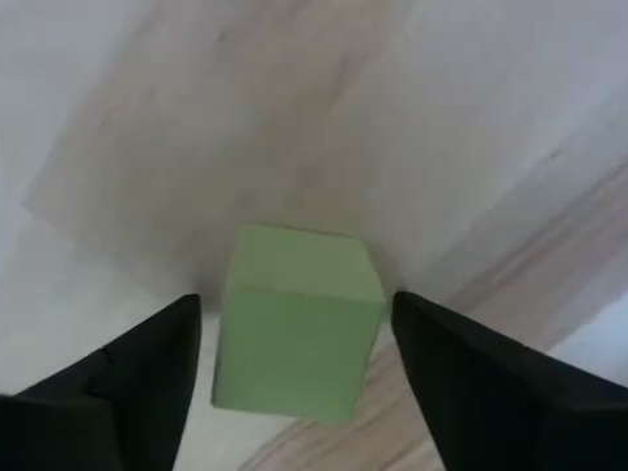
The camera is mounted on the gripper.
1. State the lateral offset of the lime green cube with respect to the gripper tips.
0.002 m left
